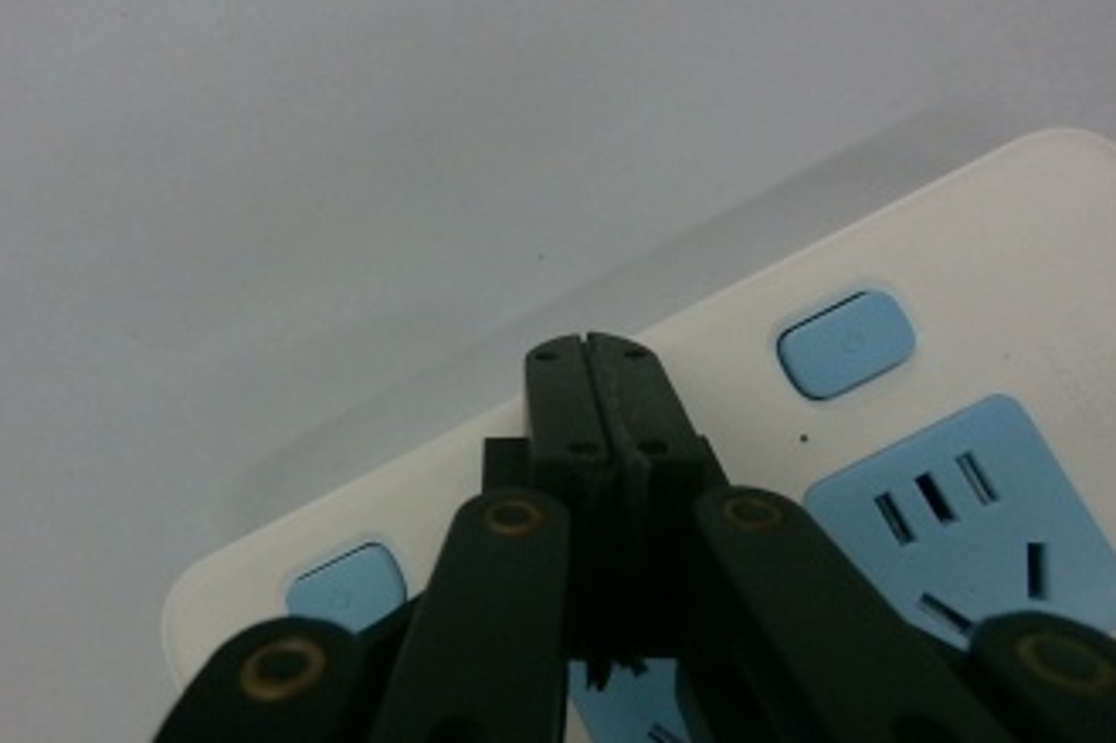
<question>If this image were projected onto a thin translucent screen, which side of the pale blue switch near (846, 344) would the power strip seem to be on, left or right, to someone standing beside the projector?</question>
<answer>Right</answer>
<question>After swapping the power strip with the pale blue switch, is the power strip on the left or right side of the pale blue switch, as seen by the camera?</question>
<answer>Left</answer>
